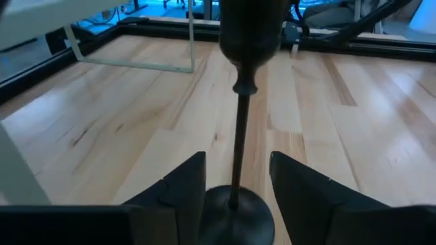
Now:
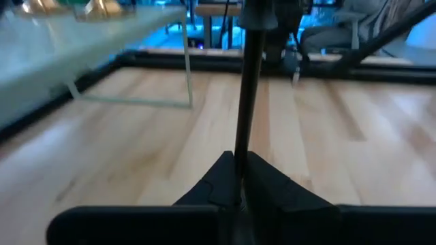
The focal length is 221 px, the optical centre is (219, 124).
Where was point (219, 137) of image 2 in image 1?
[220, 98]
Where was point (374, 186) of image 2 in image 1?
[359, 142]
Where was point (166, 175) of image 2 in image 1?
[170, 128]
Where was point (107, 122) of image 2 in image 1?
[112, 82]
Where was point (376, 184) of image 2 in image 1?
[361, 140]
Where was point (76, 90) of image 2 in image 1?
[80, 52]
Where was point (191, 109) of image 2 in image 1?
[193, 73]
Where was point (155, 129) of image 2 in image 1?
[159, 90]
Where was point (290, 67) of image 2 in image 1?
[290, 38]
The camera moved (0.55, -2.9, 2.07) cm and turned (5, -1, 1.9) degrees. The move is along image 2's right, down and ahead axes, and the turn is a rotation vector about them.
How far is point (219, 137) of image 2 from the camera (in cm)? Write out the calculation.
Match in image 1: (220, 98)
Lens distortion: small
With the camera's turn undone = (220, 98) rotated by (-5, 1, -1.9) degrees = (223, 117)
Parallax in y = 117 − 137 = -20 px
Pixels from centre = 117 − 124 = -7 px
Depth = (focal length × move down − pixels from centre × move ahead) / parallax = (221 × (-2.9) − (-7) × 2.07) / (-20) = (-640.9 − (-14.49)) / (-20) = -626.41 / (-20) = 31.3 cm
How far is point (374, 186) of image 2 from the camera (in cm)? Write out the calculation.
Match in image 1: (359, 142)
Lens distortion: small
With the camera's turn undone = (359, 142) rotated by (-5, 1, -1.9) degrees = (367, 157)
Parallax in y = 157 − 186 = -29 px
Pixels from centre = 157 − 124 = 33 px
Depth = (focal length × move down − pixels from centre × move ahead) / parallax = (221 × (-2.9) − 33 × 2.07) / (-29) = (-640.9 − 68.31) / (-29) = -709.21 / (-29) = 24.5 cm
